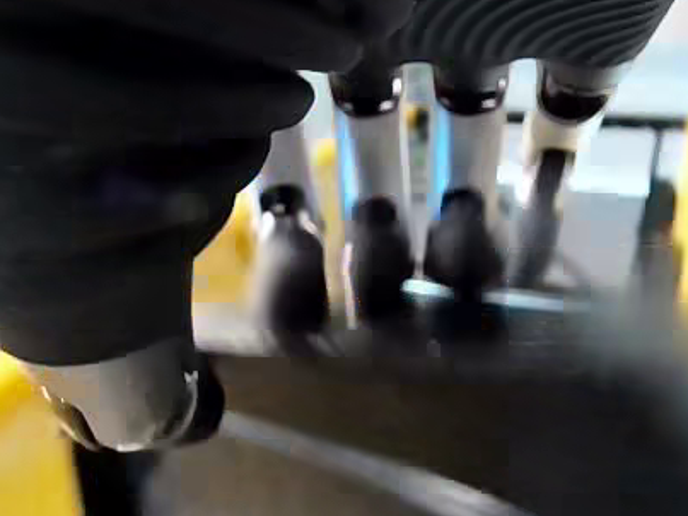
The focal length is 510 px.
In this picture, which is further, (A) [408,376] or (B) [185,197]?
(A) [408,376]

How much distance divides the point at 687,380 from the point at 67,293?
4.73 inches

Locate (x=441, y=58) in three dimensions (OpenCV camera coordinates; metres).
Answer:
(0.019, -0.039, 0.100)

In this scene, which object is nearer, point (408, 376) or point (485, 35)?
point (485, 35)

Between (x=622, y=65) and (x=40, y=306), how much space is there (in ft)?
0.366

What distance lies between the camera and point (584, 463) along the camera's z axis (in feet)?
0.368

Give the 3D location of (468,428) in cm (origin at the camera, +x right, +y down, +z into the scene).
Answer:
(3.1, 4.3, 12.6)

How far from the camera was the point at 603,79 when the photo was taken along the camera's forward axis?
0.110 meters

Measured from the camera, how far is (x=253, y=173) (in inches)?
2.99

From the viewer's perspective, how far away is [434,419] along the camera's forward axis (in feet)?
0.427

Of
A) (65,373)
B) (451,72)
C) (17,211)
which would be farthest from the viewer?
(451,72)

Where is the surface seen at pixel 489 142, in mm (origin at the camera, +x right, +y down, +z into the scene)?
(40, -32, 140)

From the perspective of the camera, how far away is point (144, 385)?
9.2 centimetres

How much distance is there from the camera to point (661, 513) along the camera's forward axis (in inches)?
4.12

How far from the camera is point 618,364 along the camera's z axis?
115mm

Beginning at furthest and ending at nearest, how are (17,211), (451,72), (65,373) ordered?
(451,72) > (65,373) > (17,211)

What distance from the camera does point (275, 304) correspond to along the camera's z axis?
0.150 metres

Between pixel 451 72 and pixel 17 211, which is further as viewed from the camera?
pixel 451 72

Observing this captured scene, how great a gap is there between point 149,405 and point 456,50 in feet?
0.280

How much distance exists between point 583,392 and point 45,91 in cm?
11.7

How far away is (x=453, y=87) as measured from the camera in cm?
12.5

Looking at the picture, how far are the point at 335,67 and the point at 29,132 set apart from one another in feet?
0.117
